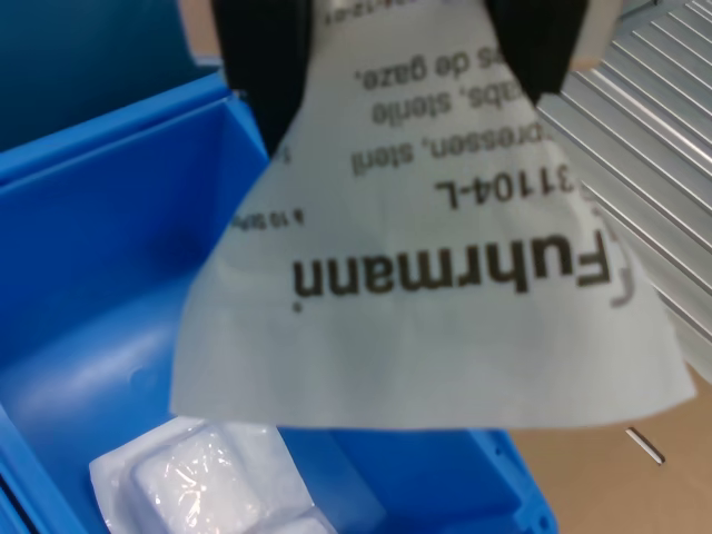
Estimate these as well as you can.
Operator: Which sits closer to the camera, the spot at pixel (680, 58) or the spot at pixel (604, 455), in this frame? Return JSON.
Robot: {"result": "spot at pixel (604, 455)"}
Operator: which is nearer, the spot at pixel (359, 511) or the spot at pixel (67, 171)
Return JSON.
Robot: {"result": "spot at pixel (67, 171)"}
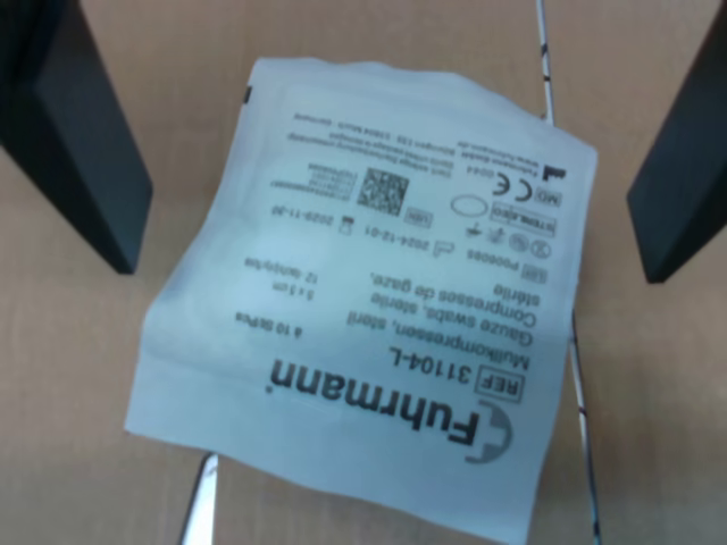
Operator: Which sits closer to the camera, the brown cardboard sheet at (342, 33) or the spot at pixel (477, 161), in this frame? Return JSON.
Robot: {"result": "spot at pixel (477, 161)"}
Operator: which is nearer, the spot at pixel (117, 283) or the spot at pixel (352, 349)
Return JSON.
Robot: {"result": "spot at pixel (352, 349)"}
